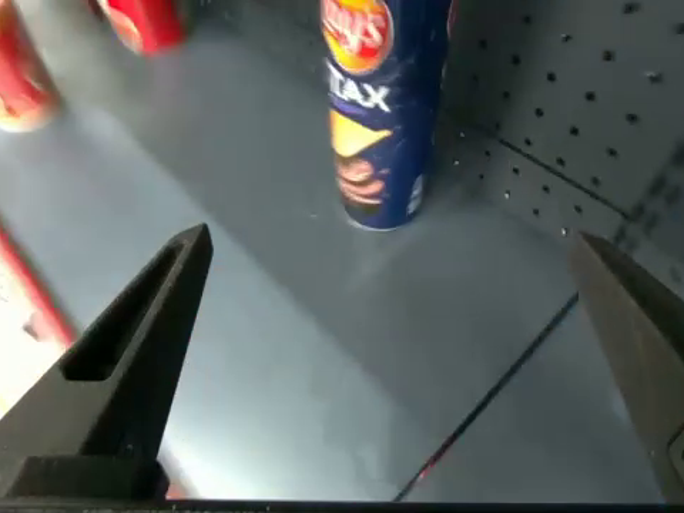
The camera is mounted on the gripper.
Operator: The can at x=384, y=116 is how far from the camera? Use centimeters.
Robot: The depth is 26.3 cm.
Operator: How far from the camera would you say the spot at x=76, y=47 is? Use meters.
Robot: It's roughly 0.531 m from the lens.
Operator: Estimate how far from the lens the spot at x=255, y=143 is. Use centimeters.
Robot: Somewhere near 44.3 cm.
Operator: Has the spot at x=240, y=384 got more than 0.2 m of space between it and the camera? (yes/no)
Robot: Yes
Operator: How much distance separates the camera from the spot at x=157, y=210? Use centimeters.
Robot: Roughly 40.7 cm.
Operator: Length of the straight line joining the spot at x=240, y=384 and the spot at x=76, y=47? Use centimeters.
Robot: Around 45.0 cm, point to point.
